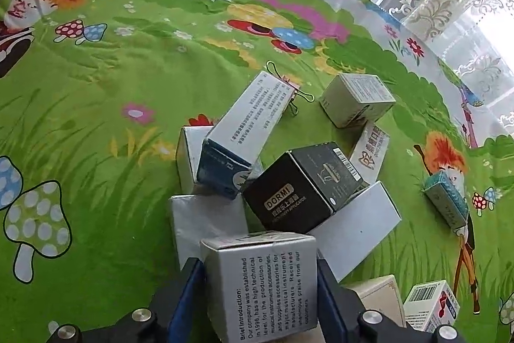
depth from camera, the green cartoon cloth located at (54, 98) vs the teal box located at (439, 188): closer
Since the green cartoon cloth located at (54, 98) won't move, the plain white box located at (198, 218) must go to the left in the image to meet it.
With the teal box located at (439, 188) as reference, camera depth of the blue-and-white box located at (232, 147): closer.
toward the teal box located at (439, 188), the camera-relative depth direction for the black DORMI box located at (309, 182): farther
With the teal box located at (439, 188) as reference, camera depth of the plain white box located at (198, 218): closer.
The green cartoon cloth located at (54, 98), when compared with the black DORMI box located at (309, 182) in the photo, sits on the left.
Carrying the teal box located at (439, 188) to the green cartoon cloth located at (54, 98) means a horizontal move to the left in the frame.
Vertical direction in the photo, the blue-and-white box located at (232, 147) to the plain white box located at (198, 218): down.
